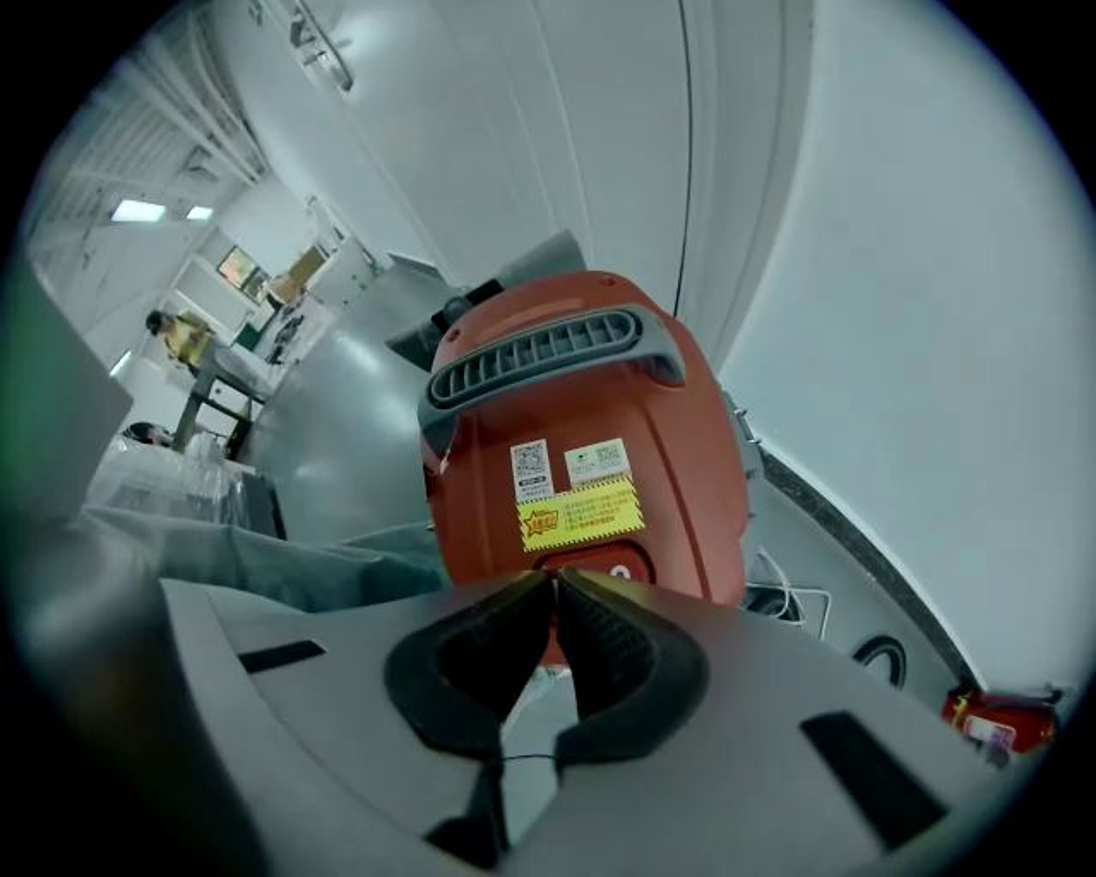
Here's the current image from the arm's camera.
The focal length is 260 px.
length the yellow label please
(a) 0.060 m (b) 0.027 m
-> a
would the yellow label be more than 0.01 m across
(a) No (b) Yes
-> b
